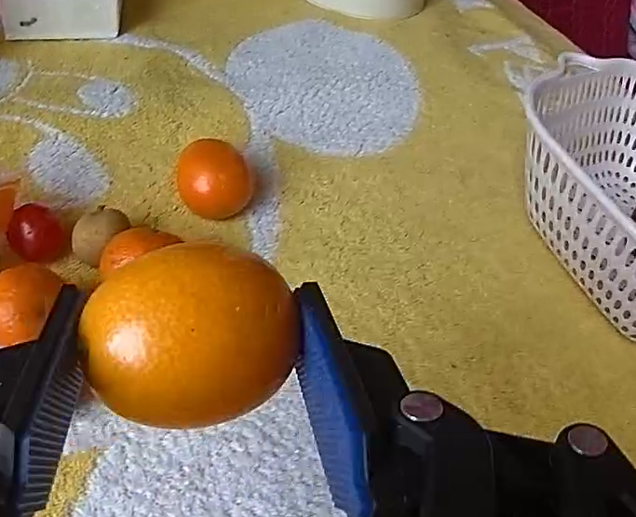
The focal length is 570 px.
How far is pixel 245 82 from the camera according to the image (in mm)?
361

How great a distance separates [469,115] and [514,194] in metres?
0.075

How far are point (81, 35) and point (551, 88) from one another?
0.326 m

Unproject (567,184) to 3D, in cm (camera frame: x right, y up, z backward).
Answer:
(11.5, 2.8, -24.4)

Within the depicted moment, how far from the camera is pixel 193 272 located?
10.4 centimetres

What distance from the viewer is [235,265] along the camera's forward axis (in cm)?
10.8

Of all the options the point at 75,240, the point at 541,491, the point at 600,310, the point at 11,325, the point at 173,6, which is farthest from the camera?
the point at 173,6

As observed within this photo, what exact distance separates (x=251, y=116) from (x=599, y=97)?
220 mm

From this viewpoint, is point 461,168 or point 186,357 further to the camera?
point 461,168

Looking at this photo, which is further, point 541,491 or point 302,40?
point 302,40

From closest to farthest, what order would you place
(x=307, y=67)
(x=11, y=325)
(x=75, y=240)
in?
(x=11, y=325), (x=75, y=240), (x=307, y=67)

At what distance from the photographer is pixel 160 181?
0.967 feet

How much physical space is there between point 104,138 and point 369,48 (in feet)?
0.686

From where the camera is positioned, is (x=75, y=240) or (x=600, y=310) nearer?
(x=75, y=240)

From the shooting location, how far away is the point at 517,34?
467 mm

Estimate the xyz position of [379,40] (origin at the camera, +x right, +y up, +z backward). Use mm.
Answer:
(51, 162, -413)

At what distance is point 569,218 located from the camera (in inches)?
10.17

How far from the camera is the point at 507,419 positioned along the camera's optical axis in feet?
0.769

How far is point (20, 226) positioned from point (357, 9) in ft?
1.089

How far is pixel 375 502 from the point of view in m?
0.072

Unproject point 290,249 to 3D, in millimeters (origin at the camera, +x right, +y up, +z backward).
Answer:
(-14, 5, -280)

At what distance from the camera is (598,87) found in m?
0.312

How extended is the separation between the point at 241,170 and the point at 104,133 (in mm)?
95
